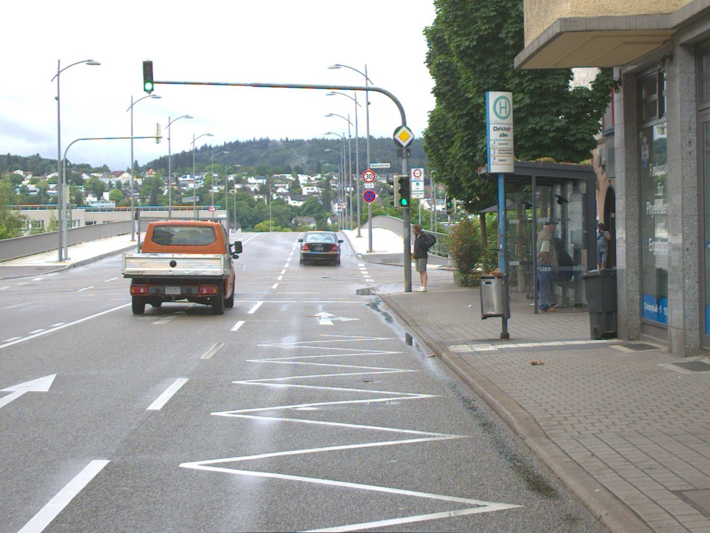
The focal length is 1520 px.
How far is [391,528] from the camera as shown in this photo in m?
8.08

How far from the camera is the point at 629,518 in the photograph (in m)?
8.36

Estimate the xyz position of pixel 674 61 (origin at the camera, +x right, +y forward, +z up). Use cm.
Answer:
(381, 1817, 242)

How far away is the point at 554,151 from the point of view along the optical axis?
3280 cm

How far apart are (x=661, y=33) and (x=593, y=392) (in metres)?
4.64

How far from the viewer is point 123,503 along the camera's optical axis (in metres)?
8.78

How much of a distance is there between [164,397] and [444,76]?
32.5 m

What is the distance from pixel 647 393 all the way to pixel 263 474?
4832mm

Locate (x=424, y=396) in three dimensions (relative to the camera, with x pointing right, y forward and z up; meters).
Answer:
(0.67, 14.83, -1.26)

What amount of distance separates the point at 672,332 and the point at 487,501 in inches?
401

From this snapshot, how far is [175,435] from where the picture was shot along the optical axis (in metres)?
11.8

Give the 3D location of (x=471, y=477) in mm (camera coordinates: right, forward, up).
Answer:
(763, 9996, -1373)

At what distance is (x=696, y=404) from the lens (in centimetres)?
1259

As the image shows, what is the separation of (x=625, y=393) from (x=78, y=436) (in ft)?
16.4

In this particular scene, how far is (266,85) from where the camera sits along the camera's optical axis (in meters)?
41.2

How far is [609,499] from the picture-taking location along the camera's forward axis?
893 centimetres

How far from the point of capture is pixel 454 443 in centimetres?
1145

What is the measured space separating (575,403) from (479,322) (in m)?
13.1

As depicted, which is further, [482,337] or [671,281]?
[482,337]

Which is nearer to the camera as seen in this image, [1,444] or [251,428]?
[1,444]

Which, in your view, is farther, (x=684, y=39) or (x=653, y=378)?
(x=684, y=39)

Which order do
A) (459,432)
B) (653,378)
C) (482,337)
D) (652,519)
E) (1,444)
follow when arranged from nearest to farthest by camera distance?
1. (652,519)
2. (1,444)
3. (459,432)
4. (653,378)
5. (482,337)

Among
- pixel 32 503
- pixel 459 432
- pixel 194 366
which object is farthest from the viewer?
pixel 194 366
